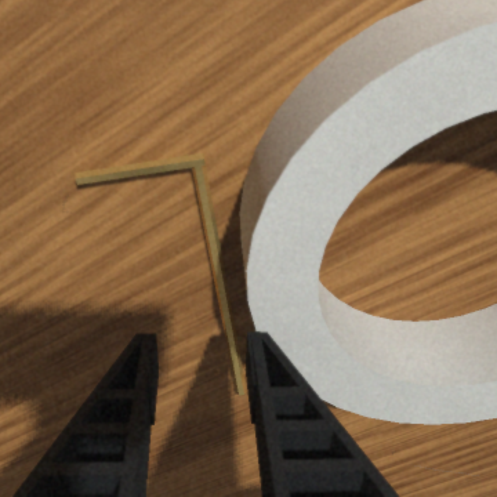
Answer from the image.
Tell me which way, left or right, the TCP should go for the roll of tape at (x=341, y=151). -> Right, no doubt.
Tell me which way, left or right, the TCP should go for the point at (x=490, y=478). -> Right, no doubt.
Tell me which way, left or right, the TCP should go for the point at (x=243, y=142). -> Right, no doubt.
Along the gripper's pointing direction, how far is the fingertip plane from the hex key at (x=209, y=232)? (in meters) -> Approximately 0.022m.
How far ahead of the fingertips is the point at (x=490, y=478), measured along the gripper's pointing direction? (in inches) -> I'd say 1.2in.
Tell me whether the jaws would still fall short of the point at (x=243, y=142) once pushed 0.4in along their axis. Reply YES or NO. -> YES
